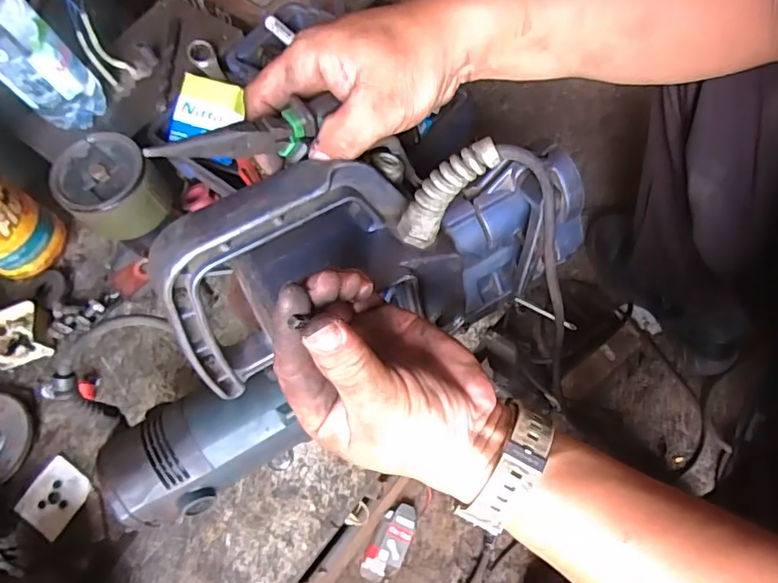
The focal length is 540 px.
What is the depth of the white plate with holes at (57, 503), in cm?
50.7
